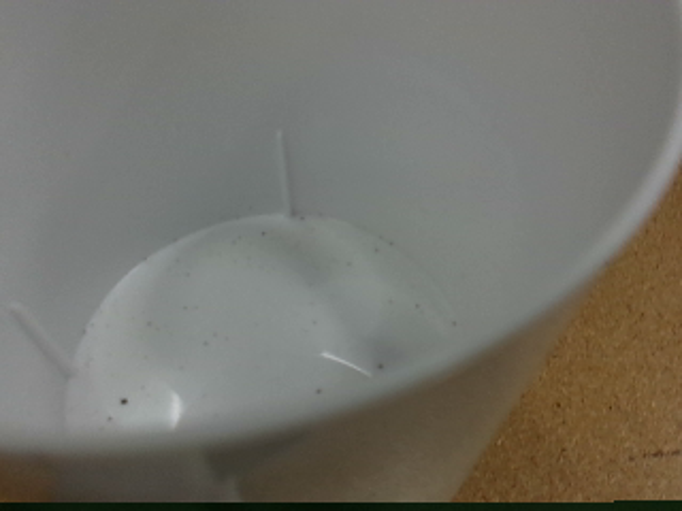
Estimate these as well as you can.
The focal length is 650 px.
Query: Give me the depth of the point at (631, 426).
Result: Estimated at 34.0cm.
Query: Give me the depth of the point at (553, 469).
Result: Estimated at 32.5cm.
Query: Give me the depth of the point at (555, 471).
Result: Estimated at 32.4cm.
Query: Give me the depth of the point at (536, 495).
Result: Estimated at 31.6cm.
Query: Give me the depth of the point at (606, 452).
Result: Estimated at 33.1cm.
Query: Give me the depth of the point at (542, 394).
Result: Estimated at 35.2cm.
